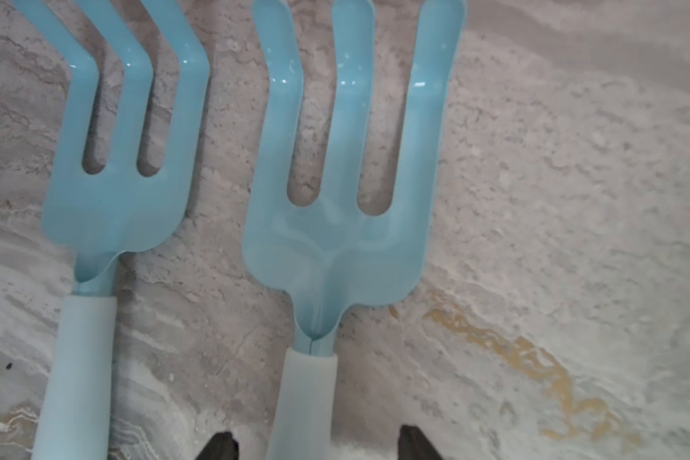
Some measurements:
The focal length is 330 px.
Ignoring left-right and up-down, how far ahead of the fingers along the tool axis is the light blue hand rake at pixel (342,257)? [cm] Return JSON.
Answer: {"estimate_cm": 4.1}
Quick one: lateral offset from the jaws to the light blue hand rake at pixel (342,257)? [cm] Return JSON. Positive means right.
Answer: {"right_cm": 0.9}
